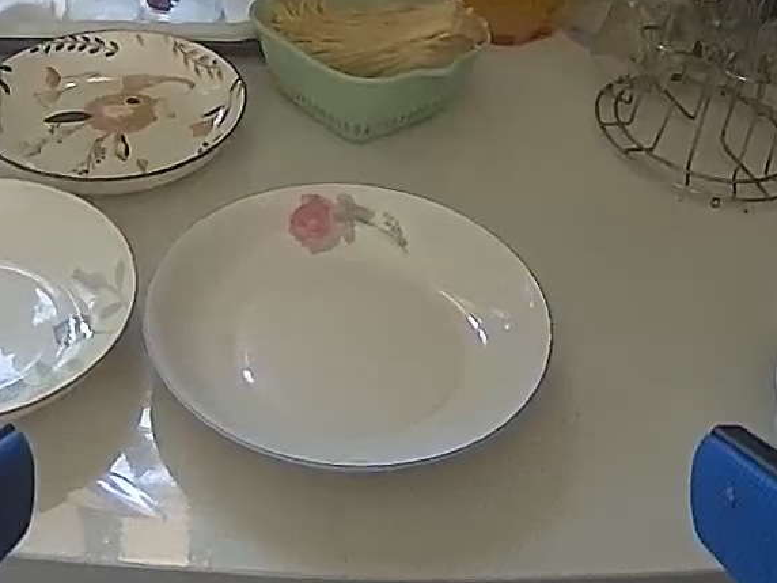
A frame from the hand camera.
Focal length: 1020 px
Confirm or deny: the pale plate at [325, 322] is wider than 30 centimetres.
no
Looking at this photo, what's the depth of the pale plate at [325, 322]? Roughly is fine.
The pale plate at [325, 322] sits about 54 centimetres away.
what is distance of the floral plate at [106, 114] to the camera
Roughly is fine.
Looks like 68 centimetres.
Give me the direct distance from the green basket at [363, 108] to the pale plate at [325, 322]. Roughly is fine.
About 17 centimetres, straight-line.
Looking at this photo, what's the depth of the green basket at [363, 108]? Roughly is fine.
The depth is 66 centimetres.
